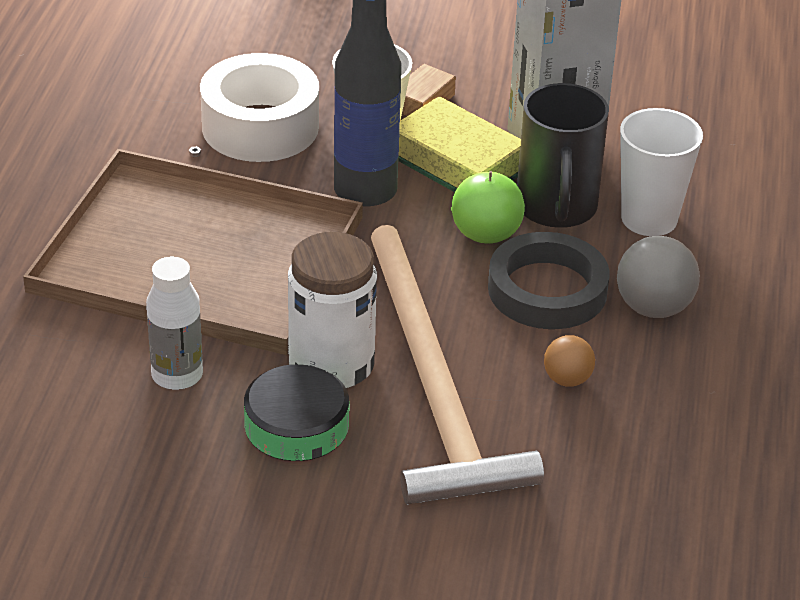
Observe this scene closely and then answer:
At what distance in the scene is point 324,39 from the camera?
206.3 centimetres

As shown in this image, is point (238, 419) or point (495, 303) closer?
point (238, 419)

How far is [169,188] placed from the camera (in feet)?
6.093

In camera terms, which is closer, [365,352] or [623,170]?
[365,352]

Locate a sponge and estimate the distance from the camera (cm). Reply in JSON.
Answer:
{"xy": [455, 144], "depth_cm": 186.8}

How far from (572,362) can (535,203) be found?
0.232 m

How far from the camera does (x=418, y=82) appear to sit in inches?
77.37

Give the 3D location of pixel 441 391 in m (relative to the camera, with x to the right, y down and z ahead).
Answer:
(0.034, 0.075, 1.624)

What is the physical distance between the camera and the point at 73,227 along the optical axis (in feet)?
5.932

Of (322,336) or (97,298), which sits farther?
(97,298)

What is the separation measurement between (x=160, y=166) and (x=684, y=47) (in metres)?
0.576

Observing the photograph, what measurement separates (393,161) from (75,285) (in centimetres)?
31.4

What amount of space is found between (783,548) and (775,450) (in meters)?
0.108

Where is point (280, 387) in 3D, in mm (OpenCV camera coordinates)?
(-97, 71, 1608)

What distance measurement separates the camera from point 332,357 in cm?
162.7

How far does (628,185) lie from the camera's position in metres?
1.800

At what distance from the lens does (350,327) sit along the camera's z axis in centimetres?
161.0

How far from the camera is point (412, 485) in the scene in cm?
154.4
